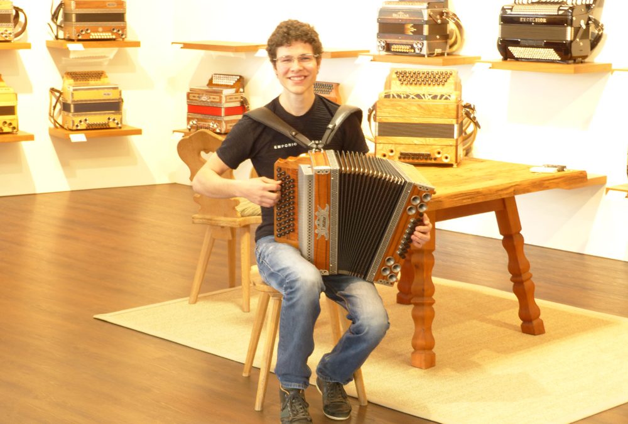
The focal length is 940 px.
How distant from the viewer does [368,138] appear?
5.58 metres

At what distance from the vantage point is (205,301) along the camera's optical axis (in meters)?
4.25

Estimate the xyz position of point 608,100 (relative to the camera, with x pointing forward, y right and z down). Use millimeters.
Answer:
(5070, 1582, -598)

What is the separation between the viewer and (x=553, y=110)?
17.3 feet

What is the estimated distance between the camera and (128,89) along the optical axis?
287 inches

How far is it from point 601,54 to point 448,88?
1628mm

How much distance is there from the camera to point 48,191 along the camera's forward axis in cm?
702

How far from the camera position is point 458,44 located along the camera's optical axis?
5578 mm

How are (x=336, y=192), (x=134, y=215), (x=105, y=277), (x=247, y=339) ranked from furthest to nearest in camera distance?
(x=134, y=215) → (x=105, y=277) → (x=247, y=339) → (x=336, y=192)

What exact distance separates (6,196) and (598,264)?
4.12m

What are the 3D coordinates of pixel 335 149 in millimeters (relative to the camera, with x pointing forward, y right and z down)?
(3094, 69, -204)

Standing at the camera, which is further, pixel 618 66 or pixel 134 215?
pixel 134 215

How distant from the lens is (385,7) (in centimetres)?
549

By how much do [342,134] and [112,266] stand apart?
213 cm

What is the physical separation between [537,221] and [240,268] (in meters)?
1.78

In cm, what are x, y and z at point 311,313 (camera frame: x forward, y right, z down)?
(277, -1, 30)

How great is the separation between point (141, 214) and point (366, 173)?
368 centimetres

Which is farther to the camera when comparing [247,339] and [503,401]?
[247,339]

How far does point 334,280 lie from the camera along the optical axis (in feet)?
9.58

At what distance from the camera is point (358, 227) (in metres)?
2.82

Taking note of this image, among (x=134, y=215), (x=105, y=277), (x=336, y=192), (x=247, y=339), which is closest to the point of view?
(x=336, y=192)

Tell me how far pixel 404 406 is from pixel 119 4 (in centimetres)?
463

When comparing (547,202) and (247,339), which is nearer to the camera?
(247,339)
